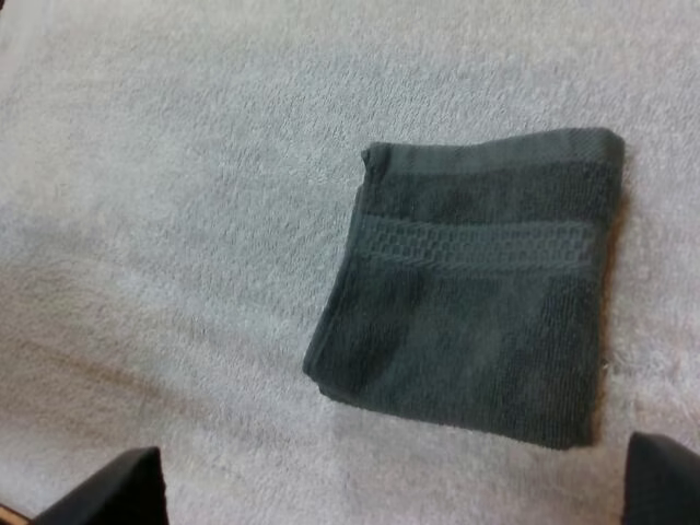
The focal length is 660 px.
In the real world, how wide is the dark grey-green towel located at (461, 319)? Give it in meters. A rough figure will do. 0.15 m
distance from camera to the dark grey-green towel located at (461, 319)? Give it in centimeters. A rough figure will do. 36 cm
